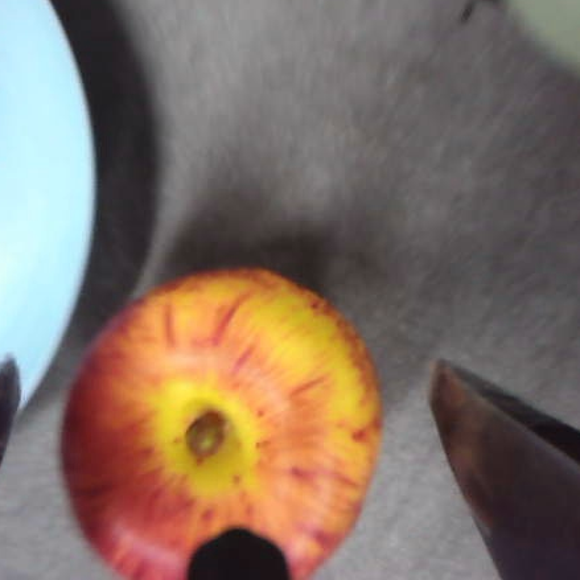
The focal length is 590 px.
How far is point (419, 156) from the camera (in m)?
0.171
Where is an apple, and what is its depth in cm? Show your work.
Position in the image: (225, 411)
Endpoints: (62, 426), (379, 422)
Size in pixels = √((379 − 62)² + (426 − 422)²) = 317 px
True size ≈ 6.3 cm
Distance from the camera = focal length × true size ÷ size in pixels = 590 × 6.3 ÷ 317 = 11.7 cm
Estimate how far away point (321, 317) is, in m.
0.120
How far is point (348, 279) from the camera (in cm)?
17.3
